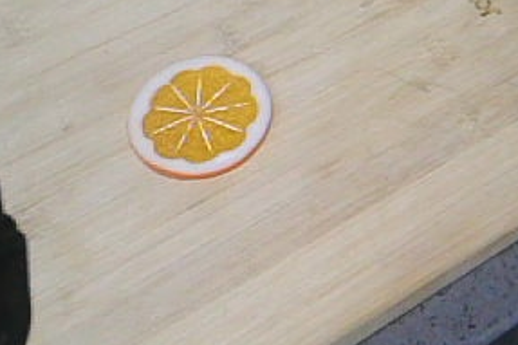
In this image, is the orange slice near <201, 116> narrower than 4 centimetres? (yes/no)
No

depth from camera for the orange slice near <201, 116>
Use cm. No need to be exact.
36 centimetres

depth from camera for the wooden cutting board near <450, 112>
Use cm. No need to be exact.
36 centimetres

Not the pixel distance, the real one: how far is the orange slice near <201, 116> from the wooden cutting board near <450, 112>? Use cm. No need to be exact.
10 centimetres

